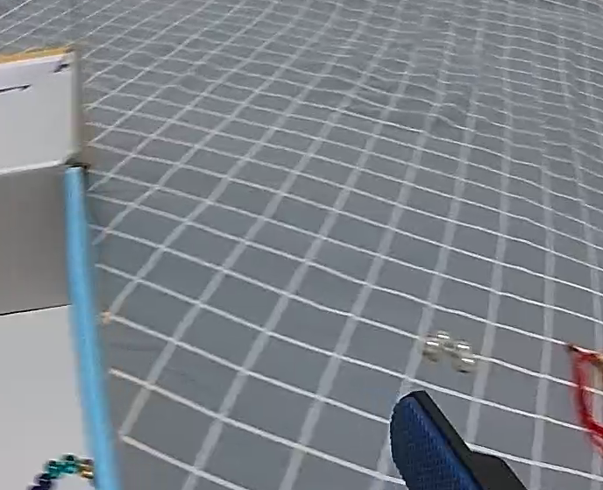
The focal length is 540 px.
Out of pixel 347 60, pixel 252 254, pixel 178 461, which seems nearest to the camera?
pixel 178 461

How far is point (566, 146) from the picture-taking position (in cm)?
62.1

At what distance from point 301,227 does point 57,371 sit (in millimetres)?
222

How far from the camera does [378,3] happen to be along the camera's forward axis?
2.783 ft

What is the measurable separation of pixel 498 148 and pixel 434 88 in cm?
13.5

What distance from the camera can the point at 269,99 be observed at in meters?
0.603

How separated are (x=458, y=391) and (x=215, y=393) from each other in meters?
0.159

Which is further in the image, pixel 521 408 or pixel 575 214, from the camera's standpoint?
pixel 575 214

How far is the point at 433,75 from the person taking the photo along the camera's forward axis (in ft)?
2.303

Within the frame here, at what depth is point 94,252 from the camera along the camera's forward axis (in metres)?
0.383

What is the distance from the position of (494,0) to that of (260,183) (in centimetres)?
70.8

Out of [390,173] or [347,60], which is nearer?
[390,173]

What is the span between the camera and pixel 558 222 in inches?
19.84

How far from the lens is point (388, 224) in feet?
1.510

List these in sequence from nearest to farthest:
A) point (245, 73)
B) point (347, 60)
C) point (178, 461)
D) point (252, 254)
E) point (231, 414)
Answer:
point (178, 461) → point (231, 414) → point (252, 254) → point (245, 73) → point (347, 60)

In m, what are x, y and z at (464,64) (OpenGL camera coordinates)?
(0.250, 0.259, -0.741)

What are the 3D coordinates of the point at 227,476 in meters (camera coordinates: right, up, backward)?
(-0.036, -0.127, -0.277)

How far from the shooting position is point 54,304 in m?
0.334

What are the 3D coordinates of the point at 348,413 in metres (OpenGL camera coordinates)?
(0.031, -0.101, -0.316)

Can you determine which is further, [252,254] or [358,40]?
[358,40]

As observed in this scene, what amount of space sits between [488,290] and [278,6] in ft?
1.986

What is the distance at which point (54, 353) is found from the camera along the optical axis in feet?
1.024

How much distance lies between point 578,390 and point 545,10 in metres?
0.809
